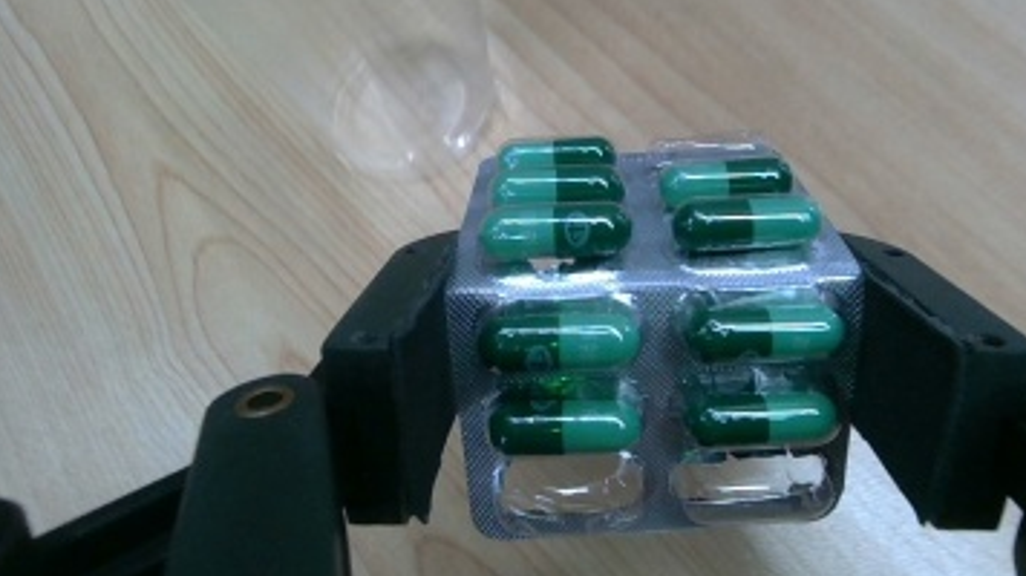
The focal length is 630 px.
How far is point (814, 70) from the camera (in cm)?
18.0
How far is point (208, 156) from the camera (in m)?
0.180
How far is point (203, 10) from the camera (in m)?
0.202
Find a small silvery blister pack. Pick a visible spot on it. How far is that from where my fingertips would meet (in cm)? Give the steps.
Where the fingertips would meet: at (639, 277), depth ≈ 11.2 cm
Small silvery blister pack: at (655, 286), depth ≈ 8.1 cm
Forward = object depth - fingertip depth = 8.1 - 11.2 = -3.1 cm
Right of the fingertips ≈ 0.0 cm
Down from the fingertips ≈ -0.1 cm
Distance = sqrt(forward^2 + right^2 + down^2) = sqrt((-3.1)^2 + 0.0^2 + (-0.1)^2) = 3.1 cm
